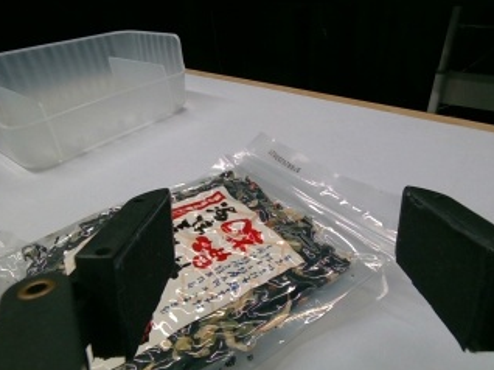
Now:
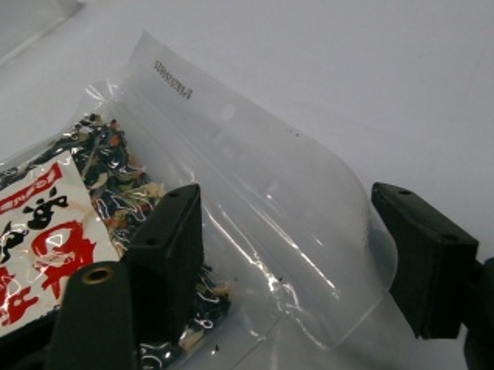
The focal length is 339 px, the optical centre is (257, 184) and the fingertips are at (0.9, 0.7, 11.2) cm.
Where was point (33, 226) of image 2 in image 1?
[217, 219]
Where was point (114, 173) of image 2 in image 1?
[260, 201]
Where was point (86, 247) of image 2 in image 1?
[255, 233]
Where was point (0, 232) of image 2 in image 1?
[194, 219]
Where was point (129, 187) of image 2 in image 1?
[273, 209]
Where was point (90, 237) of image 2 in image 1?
[256, 228]
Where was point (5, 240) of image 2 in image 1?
[199, 223]
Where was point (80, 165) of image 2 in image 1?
[232, 195]
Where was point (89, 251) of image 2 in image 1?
[258, 234]
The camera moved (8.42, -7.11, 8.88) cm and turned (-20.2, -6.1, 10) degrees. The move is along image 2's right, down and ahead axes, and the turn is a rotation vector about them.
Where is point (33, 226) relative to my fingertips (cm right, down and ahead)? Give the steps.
In image 1: (217, 219)
Lens distortion: small
Corrected for the turn = (217, 219) rotated by (20.2, 6.1, -10) degrees = (249, 102)
Disparity in x = 249 - 33 = 216 px
Pixels from centre = 249 - 257 = -8 px
Depth = (focal length * move right - pixels from centre * move ahead) / disparity = (339 * 8.42 - (-8) * 8.88) / 216 = (2854.38 - (-71.04)) / 216 = 2925.42 / 216 = 13.5 cm
Right of the camera = (x - centre x) * depth / focal length = (33 - 257) * 13.5 / 339 = -8.9 cm
Down from the camera = (y - centre y) * depth / focal length = (226 - 184) * 13.5 / 339 = 1.7 cm
From the fingertips = (right, down, depth) - fingertips = (-8.9, 1.7, 13.5) - (0.9, 0.7, 11.2) = (-9.8, 1.0, 2.3) cm
Between the fingers? no
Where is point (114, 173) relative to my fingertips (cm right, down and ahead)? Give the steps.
In image 1: (260, 201)
Lens distortion: small
Corrected for the turn = (260, 201) rotated by (20.2, 6.1, -10) degrees = (290, 74)
Disparity in x = 290 - 114 = 176 px
Pixels from centre = 290 - 257 = 33 px
Depth = (focal length * move right - pixels from centre * move ahead) / disparity = (339 * 8.42 - 33 * 8.88) / 176 = (2854.38 - 293.04) / 176 = 2561.34 / 176 = 14.6 cm
Right of the camera = (x - centre x) * depth / focal length = (114 - 257) * 14.6 / 339 = -6.2 cm
Down from the camera = (y - centre y) * depth / focal length = (173 - 184) * 14.6 / 339 = -0.5 cm
From the fingertips = (right, down, depth) - fingertips = (-6.2, -0.5, 14.6) - (0.9, 0.7, 11.2) = (-7.1, -1.2, 3.4) cm
Between the fingers? no
